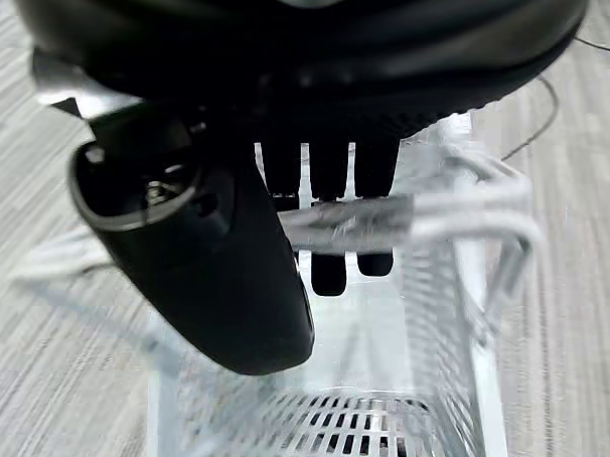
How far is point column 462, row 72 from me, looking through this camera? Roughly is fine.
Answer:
5 cm
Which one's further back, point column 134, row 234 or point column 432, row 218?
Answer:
Point column 432, row 218
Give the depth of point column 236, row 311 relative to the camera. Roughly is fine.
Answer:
7 cm
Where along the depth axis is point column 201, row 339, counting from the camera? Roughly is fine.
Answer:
7 cm
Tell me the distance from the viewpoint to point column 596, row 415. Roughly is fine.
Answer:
51 cm
